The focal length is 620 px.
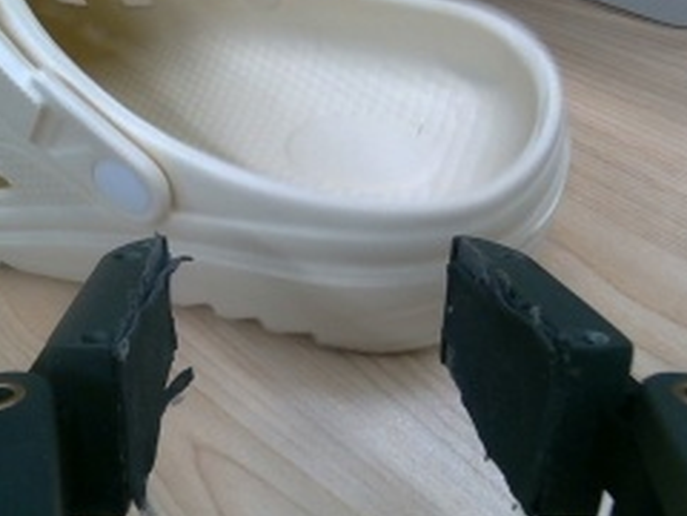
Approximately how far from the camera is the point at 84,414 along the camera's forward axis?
0.068 metres

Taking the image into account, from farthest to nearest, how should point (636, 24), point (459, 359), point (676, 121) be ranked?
point (636, 24) → point (676, 121) → point (459, 359)

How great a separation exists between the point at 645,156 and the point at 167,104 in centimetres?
14.8

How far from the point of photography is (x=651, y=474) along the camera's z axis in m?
0.068

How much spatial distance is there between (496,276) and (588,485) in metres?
0.028

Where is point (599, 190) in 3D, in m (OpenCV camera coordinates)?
(0.077, -0.021, 0.201)

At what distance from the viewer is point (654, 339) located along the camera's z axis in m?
0.175

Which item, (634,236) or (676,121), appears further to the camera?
(676,121)

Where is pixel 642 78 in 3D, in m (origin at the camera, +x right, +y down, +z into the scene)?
(0.099, -0.060, 0.223)

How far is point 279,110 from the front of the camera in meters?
0.178

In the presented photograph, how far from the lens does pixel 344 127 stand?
0.570ft

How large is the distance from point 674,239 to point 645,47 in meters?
0.080

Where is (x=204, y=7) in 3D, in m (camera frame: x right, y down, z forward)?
(-0.041, -0.074, 0.179)

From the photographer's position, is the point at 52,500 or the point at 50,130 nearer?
the point at 52,500

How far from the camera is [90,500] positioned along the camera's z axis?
7.1 centimetres

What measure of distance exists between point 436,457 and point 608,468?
8.6 cm

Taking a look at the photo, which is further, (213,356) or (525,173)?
(213,356)

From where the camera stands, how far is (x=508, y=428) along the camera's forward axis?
0.286ft

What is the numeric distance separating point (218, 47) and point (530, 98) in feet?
0.293

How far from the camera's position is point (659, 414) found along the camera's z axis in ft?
0.227

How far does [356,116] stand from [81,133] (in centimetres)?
7.5

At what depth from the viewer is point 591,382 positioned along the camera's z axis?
0.075m

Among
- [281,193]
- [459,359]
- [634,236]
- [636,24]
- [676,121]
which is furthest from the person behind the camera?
[636,24]
